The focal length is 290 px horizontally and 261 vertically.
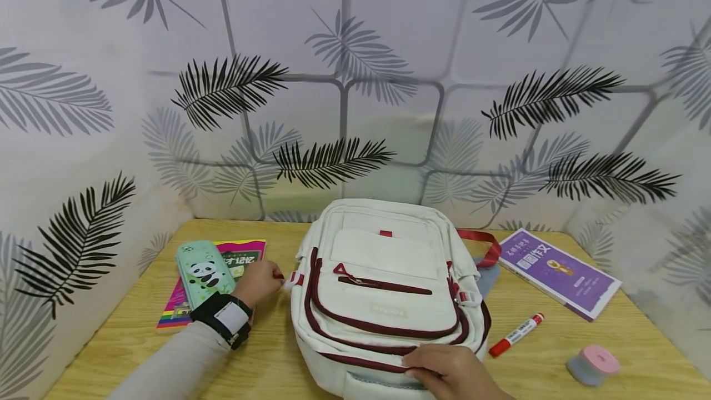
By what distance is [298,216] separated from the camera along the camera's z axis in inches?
29.87

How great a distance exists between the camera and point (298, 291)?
0.471 meters

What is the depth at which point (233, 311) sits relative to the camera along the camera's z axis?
400mm

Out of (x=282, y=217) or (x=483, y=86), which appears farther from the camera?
(x=282, y=217)

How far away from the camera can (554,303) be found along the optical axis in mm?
563

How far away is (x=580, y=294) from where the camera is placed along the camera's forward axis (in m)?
0.578

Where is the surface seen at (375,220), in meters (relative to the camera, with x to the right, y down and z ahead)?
(0.048, 0.048, 0.634)

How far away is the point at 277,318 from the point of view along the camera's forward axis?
0.514 metres

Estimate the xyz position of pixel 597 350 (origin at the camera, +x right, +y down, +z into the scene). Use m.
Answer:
(0.369, 0.250, 0.434)

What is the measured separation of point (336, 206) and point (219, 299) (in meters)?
0.338

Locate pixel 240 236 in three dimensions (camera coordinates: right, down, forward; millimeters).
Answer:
(-278, 97, 699)

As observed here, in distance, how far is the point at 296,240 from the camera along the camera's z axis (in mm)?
701

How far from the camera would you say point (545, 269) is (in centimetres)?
63.0

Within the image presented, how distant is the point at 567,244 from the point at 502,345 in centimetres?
39.7

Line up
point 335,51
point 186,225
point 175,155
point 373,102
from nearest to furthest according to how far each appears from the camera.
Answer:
point 335,51, point 373,102, point 175,155, point 186,225

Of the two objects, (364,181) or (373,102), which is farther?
(364,181)

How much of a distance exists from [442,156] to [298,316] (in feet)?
1.463

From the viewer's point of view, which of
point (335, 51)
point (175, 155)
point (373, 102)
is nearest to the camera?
point (335, 51)

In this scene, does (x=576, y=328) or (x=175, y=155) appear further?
(x=175, y=155)

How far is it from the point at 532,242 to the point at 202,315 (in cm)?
71.7

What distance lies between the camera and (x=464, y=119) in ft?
1.852

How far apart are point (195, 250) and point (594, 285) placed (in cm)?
82.5

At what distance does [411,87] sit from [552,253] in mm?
532
